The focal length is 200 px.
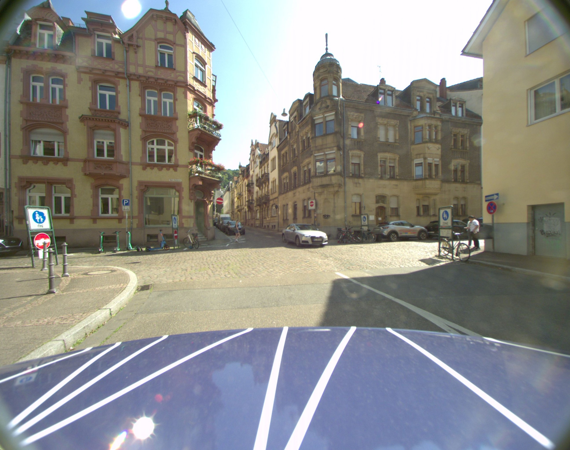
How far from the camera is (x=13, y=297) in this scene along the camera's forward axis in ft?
13.8

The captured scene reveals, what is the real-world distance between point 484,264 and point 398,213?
12415 millimetres

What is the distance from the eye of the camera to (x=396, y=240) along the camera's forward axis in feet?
47.5

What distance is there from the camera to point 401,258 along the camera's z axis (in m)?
9.04

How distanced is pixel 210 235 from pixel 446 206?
22737 millimetres

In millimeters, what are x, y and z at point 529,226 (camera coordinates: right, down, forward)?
(9644, -25, 7936)

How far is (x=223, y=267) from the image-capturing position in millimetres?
7675

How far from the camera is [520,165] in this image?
26.5 feet

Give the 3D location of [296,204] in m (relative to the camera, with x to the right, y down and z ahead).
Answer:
(1.22, -2.62, 22.96)

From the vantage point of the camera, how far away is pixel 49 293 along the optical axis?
178 inches

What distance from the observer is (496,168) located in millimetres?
8817

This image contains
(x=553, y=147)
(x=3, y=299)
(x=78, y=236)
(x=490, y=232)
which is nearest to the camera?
(x=3, y=299)

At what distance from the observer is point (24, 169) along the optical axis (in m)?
12.3

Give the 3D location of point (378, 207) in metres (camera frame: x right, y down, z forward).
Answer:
(8.46, -1.85, 18.38)

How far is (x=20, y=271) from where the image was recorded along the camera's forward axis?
6.99 m

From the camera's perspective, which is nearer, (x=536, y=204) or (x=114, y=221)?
(x=536, y=204)

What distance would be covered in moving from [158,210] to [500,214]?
24.4 metres

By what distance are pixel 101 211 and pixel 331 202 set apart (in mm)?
17012

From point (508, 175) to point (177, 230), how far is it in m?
17.1

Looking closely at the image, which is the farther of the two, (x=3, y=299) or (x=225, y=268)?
(x=225, y=268)

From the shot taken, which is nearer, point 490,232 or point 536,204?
point 536,204

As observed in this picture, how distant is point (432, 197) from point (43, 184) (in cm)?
3060

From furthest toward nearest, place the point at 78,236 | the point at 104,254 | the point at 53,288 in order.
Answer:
the point at 78,236, the point at 104,254, the point at 53,288
